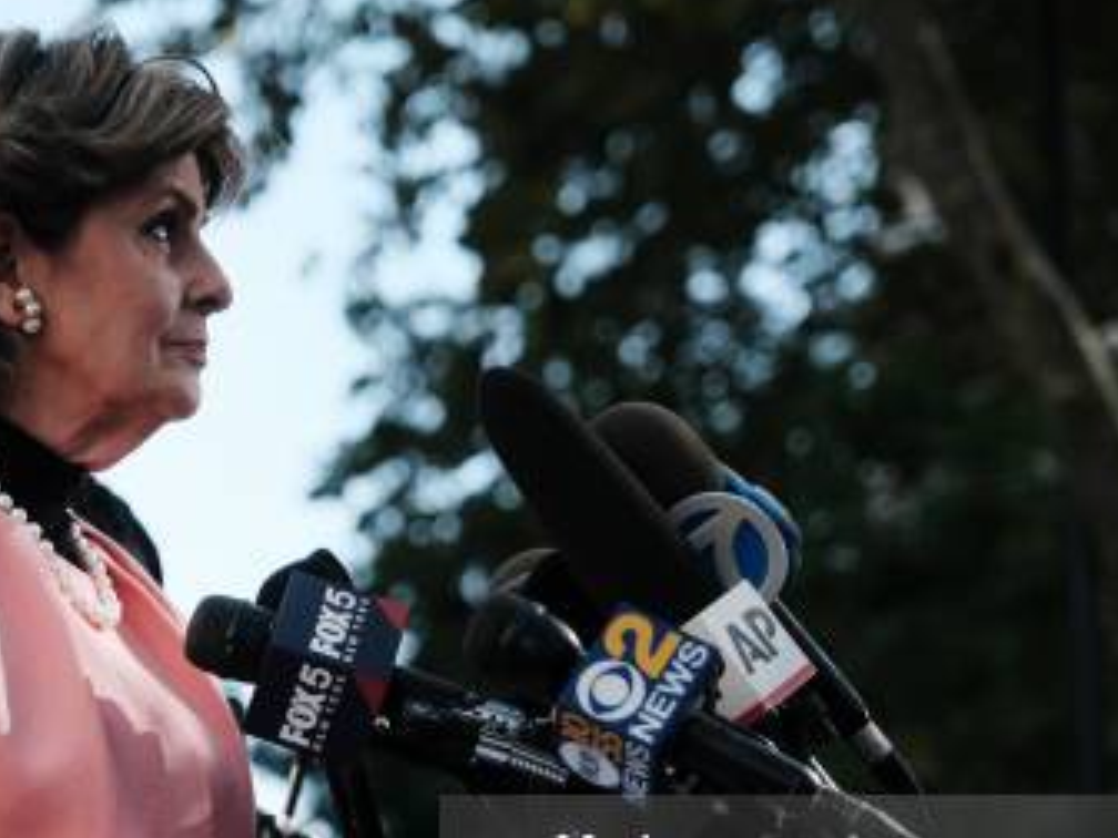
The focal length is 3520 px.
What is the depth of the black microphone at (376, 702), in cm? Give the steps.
Edges: (186, 646), (579, 783)
Real span parallel to the image plane ≈ 35.5 cm
Span in the image = √((579 − 186)² + (783 − 646)²) = 416 px
Distance = focal length × real span ÷ span in the image = 3520 × 35.5 ÷ 416 = 300.4 cm
